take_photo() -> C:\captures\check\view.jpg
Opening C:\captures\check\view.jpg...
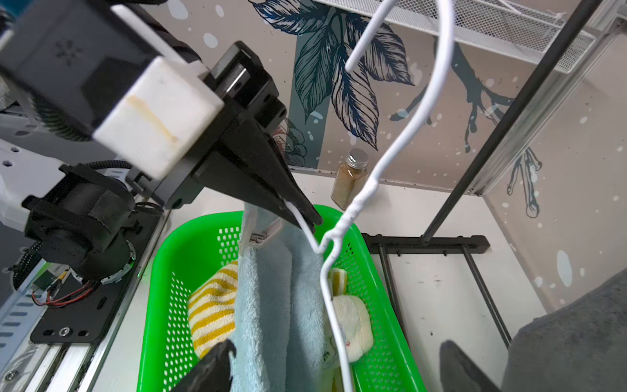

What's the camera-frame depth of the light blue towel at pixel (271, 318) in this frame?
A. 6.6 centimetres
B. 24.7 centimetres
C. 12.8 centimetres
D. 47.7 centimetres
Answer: B. 24.7 centimetres
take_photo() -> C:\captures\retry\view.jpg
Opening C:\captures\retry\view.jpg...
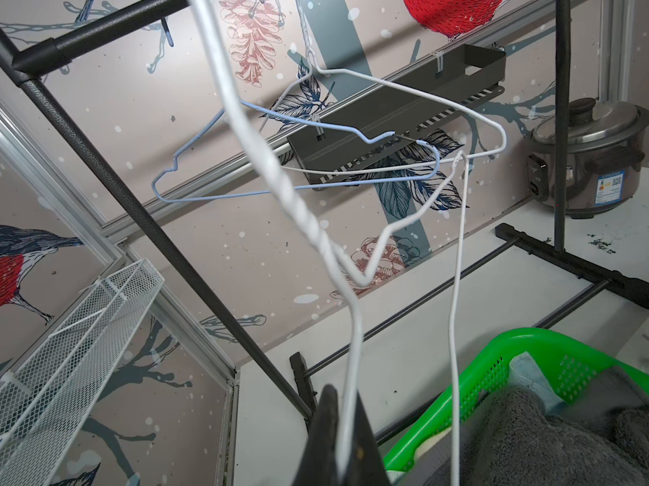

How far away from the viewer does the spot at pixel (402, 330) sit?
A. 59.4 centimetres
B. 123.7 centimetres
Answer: A. 59.4 centimetres
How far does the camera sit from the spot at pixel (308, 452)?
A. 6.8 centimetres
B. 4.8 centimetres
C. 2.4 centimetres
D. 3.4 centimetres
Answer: A. 6.8 centimetres
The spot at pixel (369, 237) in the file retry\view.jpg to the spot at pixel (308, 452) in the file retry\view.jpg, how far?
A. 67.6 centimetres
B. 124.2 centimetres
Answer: A. 67.6 centimetres
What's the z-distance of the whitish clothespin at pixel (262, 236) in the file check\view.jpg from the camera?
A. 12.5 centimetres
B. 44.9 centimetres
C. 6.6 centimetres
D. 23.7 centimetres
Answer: D. 23.7 centimetres
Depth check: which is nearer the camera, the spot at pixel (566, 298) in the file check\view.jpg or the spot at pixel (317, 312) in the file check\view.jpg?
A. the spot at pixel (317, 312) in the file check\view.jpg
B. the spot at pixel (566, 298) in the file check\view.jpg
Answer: A. the spot at pixel (317, 312) in the file check\view.jpg
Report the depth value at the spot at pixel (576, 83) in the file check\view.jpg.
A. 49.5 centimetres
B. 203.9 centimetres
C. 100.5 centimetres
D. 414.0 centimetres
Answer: A. 49.5 centimetres
